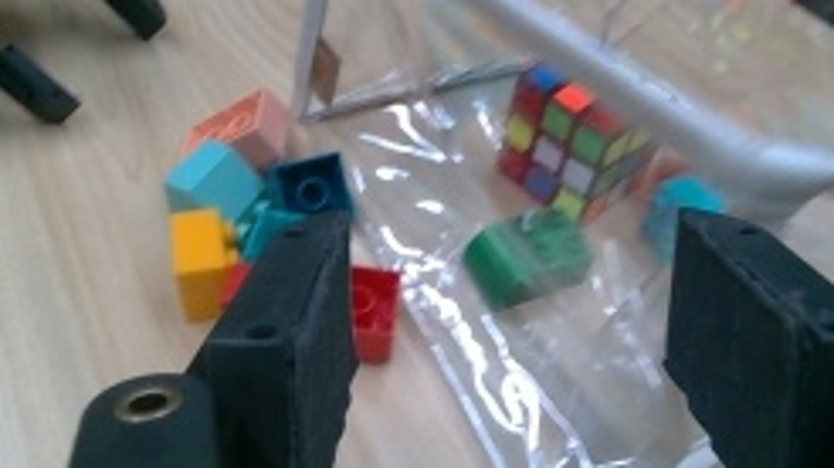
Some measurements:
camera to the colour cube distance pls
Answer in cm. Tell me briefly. The camera is 33.1 cm from the colour cube.
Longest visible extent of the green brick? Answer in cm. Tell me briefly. Approximately 5.3 cm.
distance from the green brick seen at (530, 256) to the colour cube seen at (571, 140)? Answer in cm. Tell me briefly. They're about 5.7 cm apart.
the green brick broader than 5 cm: No
